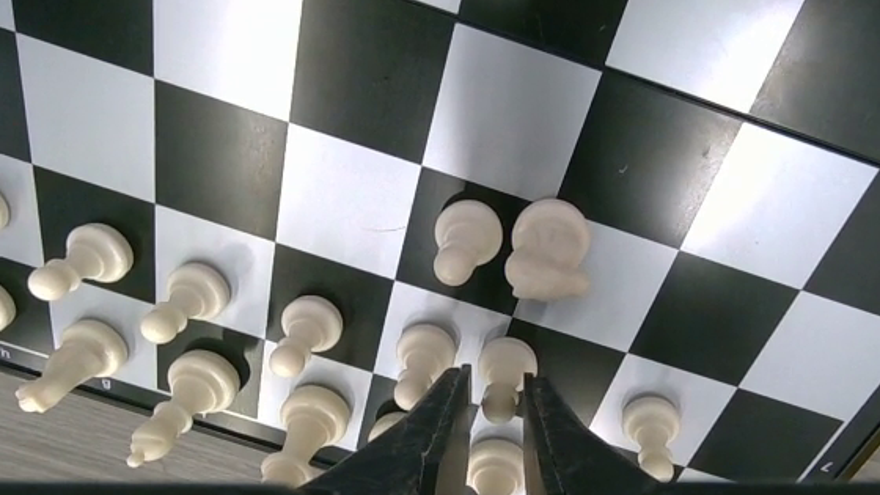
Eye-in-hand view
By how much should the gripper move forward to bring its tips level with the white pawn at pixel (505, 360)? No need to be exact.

1 centimeter more.

